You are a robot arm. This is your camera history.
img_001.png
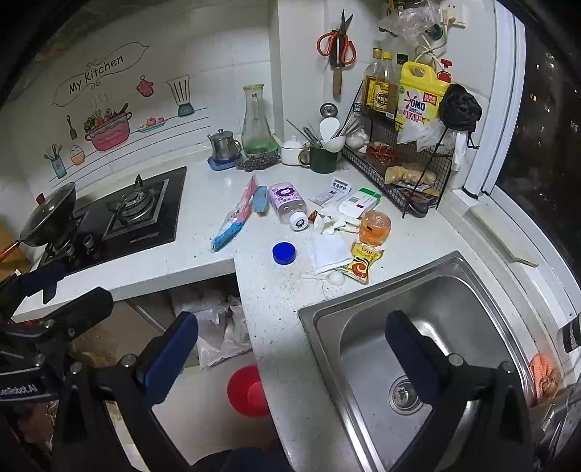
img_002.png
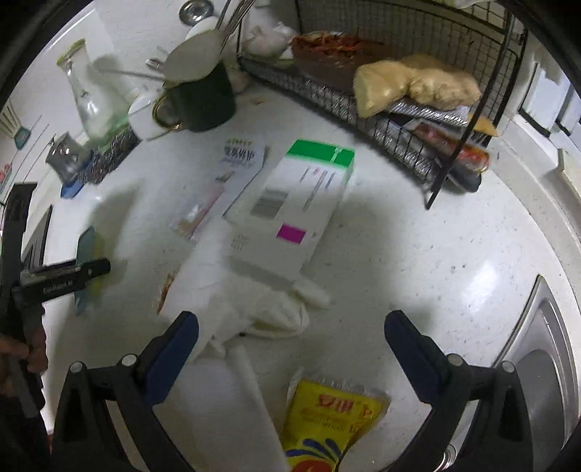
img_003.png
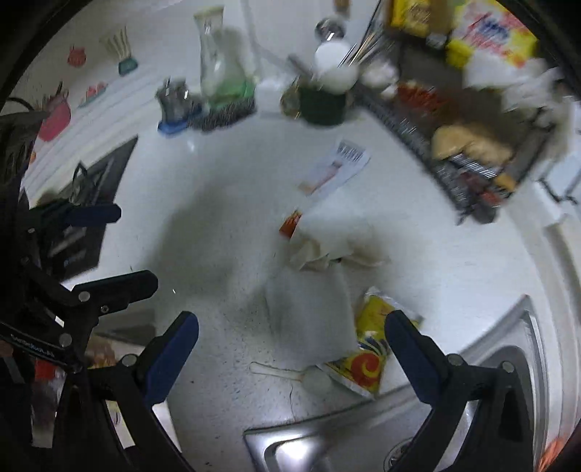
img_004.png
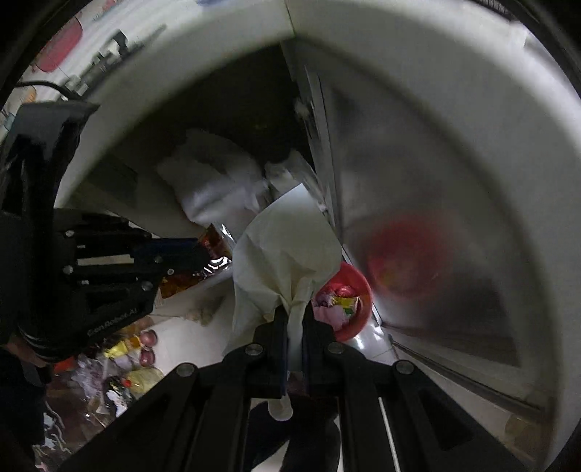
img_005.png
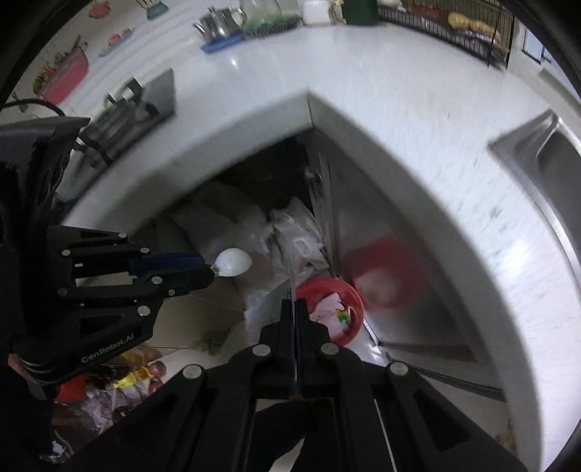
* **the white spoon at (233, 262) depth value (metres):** 0.165
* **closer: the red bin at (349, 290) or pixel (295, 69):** pixel (295, 69)
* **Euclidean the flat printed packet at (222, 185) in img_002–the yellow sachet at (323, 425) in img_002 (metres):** 0.215
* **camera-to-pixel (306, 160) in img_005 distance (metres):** 0.341
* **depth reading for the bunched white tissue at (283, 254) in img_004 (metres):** 0.117
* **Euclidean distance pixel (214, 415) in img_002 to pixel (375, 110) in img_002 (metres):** 0.263
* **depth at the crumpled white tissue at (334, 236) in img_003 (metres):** 0.225
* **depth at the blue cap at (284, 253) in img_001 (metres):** 0.391
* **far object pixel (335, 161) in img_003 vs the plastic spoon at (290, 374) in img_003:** pixel (335, 161) in img_003
